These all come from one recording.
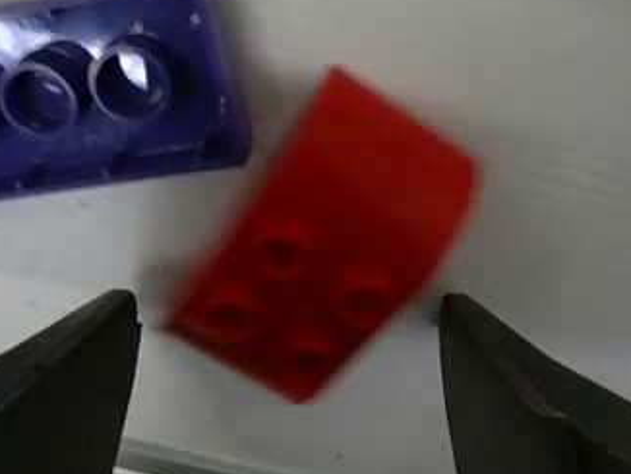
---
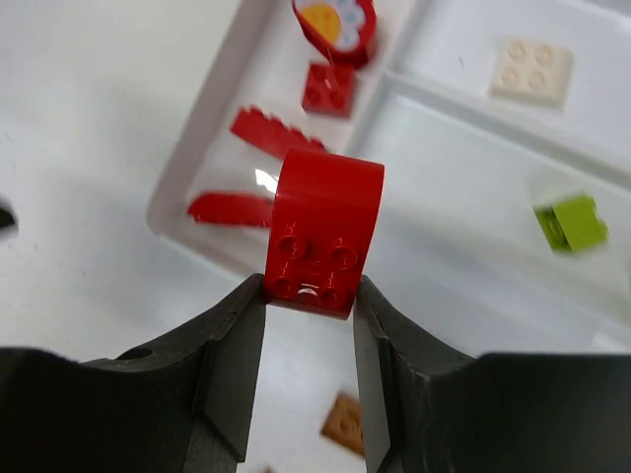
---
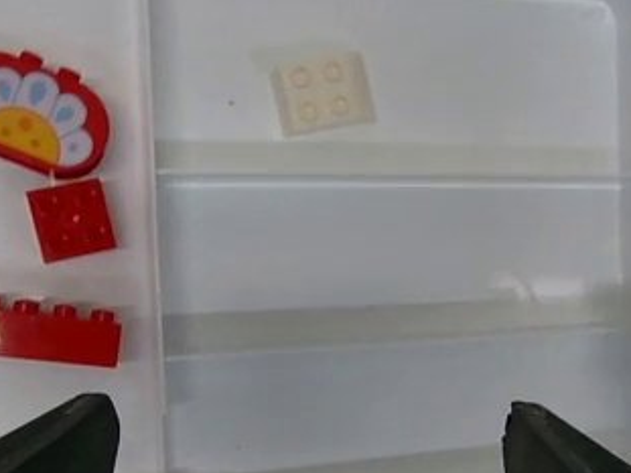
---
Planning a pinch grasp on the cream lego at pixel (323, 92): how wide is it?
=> Around 4.7 cm
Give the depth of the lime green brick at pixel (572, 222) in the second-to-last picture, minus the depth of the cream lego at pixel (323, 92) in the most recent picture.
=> -16.8 cm
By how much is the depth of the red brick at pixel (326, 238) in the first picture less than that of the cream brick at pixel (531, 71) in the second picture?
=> 10.9 cm
